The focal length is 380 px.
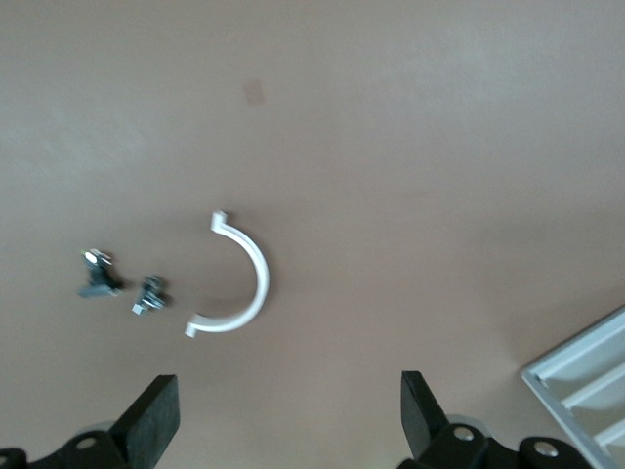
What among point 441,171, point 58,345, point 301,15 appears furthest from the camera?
point 58,345

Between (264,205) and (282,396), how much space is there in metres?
0.309

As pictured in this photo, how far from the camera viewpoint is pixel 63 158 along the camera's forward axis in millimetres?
520

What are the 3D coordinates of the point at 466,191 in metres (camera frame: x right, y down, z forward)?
(0.202, -0.064, 0.505)

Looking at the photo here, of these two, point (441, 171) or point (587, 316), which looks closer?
point (441, 171)

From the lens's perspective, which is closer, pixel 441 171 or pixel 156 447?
pixel 156 447

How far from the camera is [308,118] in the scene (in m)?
0.491

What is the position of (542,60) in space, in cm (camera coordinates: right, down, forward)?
(27.8, -21.9, 45.9)

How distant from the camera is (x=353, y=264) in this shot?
54.0 cm

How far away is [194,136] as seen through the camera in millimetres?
504

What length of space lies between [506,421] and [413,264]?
311mm

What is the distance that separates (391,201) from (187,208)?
282 millimetres

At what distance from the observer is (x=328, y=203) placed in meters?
0.519

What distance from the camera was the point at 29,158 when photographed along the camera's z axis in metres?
0.523

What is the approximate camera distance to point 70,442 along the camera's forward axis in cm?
10.5

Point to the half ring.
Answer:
(262,277)

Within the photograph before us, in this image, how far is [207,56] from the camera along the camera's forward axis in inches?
18.76
